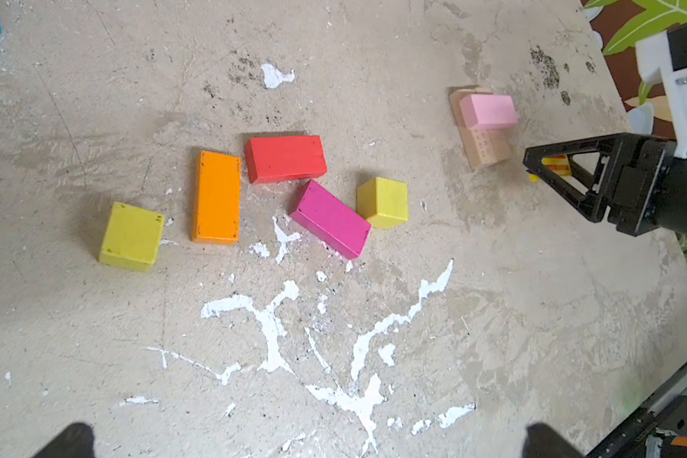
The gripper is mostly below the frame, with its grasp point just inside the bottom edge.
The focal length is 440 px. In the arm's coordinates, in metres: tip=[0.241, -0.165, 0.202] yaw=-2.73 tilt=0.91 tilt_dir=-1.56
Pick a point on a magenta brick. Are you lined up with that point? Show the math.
Magenta brick: at (329, 219)
Where the gripper would land if lowered straight down: (156, 406)
Gap right in the picture ≈ 0.109 m
Gap up in the picture ≈ 0.118 m
Picture right, in the arm's axes = (cos(yaw), sin(yaw)) = (cos(-2.73), sin(-2.73)) = (-0.916, -0.400)
Picture up, in the arm's axes = (-sin(yaw), cos(yaw)) = (0.400, -0.916)
Move = gap right × picture right + gap up × picture up = 0.109 × (-0.916, -0.400) + 0.118 × (0.400, -0.916) = (-0.053, -0.152) m
Goal = tip + move = (0.241, -0.165) + (-0.053, -0.152) = (0.188, -0.317) m
Distance to move = √((-0.053)² + (-0.152)²) = 0.161 m
Lined up (within 0.02 m)? 0.161 ≥ 0.02, so no
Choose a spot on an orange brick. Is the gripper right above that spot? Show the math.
Orange brick: at (217, 200)
Where the gripper would land if lowered straight down: (156, 406)
Gap right in the picture ≈ 0.024 m
Gap up in the picture ≈ 0.118 m
Picture right, in the arm's axes = (cos(yaw), sin(yaw)) = (cos(-2.73), sin(-2.73)) = (-0.916, -0.400)
Picture up, in the arm's axes = (-sin(yaw), cos(yaw)) = (0.400, -0.916)
Move = gap right × picture right + gap up × picture up = 0.024 × (-0.916, -0.400) + 0.118 × (0.400, -0.916) = (0.025, -0.118) m
Goal = tip + move = (0.241, -0.165) + (0.025, -0.118) = (0.266, -0.283) m
Distance to move = √(0.025² + (-0.118)²) = 0.121 m
Lined up (within 0.02 m)? 0.121 ≥ 0.02, so no
